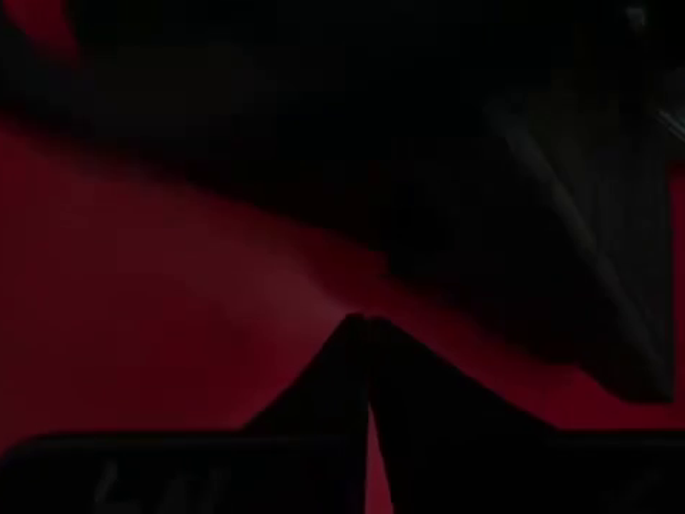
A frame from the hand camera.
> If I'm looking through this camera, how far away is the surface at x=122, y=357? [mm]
154 mm
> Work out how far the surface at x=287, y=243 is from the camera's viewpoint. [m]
0.18 m
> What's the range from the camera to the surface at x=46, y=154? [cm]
15 cm
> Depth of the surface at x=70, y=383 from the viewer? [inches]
6 in
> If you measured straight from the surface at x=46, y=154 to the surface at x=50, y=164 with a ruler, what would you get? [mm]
4 mm
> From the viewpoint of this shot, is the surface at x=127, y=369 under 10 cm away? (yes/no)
no
